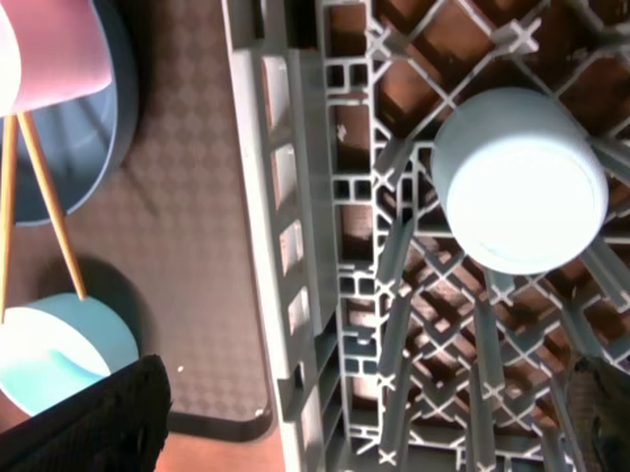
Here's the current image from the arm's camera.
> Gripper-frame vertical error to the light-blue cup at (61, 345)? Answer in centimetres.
down 18.0
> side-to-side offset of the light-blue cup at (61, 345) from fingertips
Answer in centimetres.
left 27.2
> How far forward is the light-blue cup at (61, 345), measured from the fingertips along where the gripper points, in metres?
0.233
